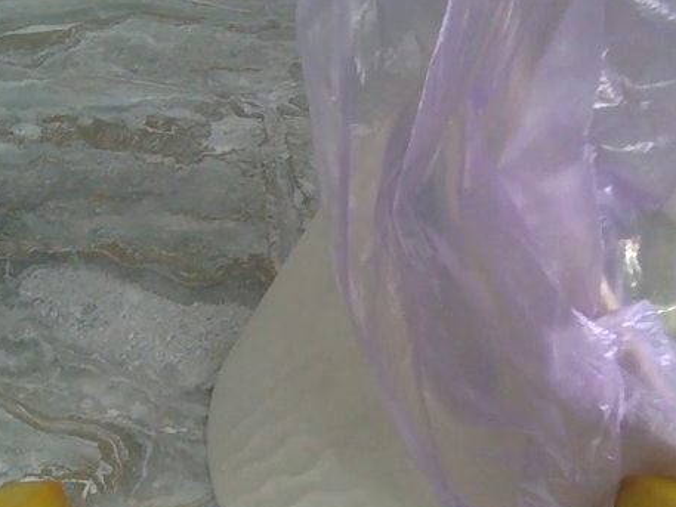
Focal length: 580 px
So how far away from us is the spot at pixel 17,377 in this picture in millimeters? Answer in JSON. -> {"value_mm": 314}
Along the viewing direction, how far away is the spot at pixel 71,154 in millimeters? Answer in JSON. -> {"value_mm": 394}
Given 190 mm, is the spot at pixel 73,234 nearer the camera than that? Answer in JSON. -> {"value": false}
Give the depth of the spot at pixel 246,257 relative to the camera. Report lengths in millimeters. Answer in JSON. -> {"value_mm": 416}
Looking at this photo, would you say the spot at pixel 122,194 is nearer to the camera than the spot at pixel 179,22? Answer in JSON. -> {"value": true}
